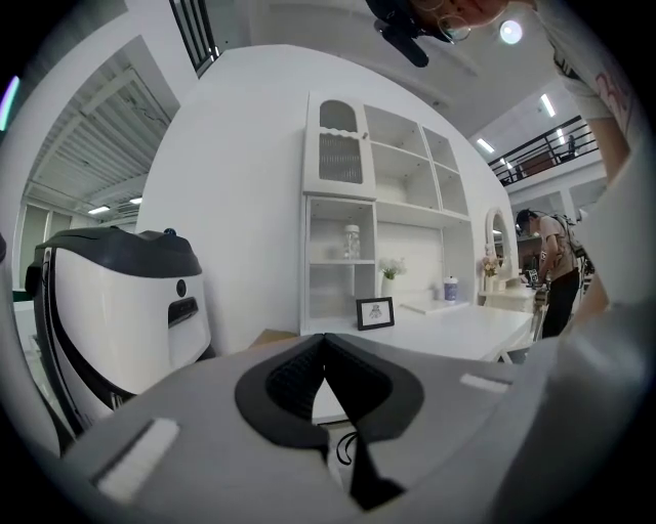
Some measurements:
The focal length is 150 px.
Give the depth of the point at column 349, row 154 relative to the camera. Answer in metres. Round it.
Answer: About 0.59 m.
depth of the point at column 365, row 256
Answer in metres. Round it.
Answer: About 0.65 m.
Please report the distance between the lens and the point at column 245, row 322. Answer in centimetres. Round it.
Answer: About 71 cm.
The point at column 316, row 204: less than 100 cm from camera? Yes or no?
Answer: Yes.
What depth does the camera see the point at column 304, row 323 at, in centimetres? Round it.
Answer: About 54 cm.
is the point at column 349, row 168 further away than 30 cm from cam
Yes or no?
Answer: Yes.
